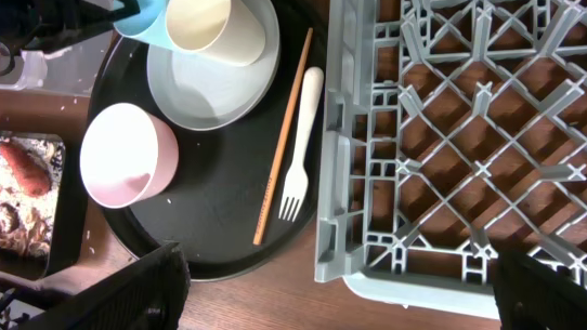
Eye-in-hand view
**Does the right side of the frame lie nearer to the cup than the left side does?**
No

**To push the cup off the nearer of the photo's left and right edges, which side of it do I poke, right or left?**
Right

